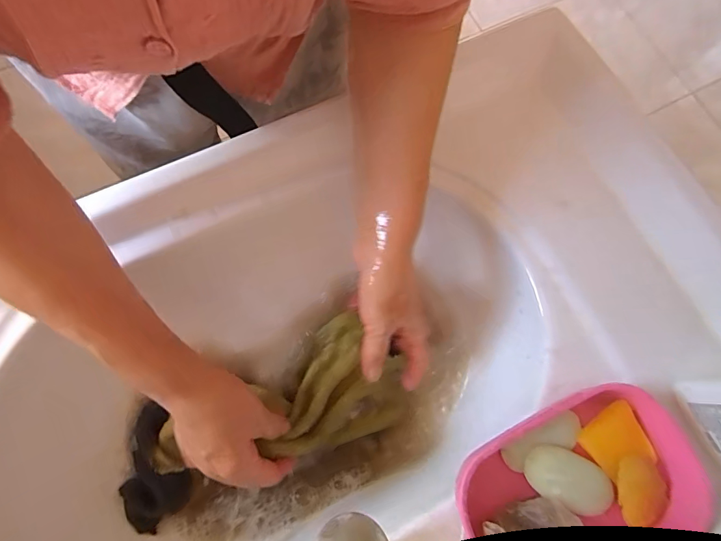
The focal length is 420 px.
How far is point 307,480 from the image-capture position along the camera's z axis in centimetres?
43.0

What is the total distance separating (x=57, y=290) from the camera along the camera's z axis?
264 millimetres

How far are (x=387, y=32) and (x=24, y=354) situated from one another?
384 mm

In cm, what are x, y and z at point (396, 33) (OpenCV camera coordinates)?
(2.4, -15.8, 27.6)

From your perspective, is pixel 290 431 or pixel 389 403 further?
pixel 389 403

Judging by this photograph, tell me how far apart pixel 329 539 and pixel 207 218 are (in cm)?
27.8

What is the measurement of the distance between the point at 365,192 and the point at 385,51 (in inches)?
4.01

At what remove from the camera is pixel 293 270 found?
0.452 meters

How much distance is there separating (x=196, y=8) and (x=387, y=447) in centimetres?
41.0

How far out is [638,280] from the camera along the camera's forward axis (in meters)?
0.382

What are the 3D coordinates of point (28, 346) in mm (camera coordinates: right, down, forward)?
(-280, 64, 350)

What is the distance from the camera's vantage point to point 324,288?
0.465 meters

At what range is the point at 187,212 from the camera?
0.368 metres

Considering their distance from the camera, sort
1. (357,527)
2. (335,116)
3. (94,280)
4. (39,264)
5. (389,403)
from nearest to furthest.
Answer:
(357,527), (39,264), (94,280), (335,116), (389,403)

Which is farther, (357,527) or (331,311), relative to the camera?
(331,311)

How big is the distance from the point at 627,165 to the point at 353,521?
0.376 m

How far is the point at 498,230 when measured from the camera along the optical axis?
1.278 ft

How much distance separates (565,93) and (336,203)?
253 mm

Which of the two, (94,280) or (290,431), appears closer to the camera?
(94,280)

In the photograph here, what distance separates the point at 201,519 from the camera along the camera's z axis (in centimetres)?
39.8

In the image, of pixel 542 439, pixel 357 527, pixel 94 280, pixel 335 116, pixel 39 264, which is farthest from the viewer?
pixel 335 116

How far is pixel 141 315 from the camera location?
0.306 meters

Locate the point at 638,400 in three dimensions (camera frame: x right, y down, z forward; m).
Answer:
(0.218, 0.102, 0.326)
